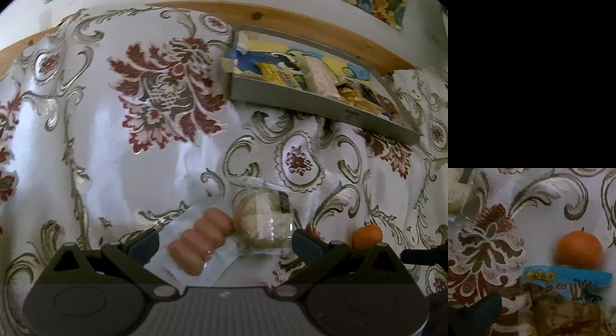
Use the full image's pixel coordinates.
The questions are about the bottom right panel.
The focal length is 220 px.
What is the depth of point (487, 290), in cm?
17.4
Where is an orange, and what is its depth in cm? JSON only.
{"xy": [579, 248], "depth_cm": 17.3}
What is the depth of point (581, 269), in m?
0.171
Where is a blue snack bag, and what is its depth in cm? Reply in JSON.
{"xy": [566, 300], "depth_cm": 15.3}
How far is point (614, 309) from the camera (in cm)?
16.2
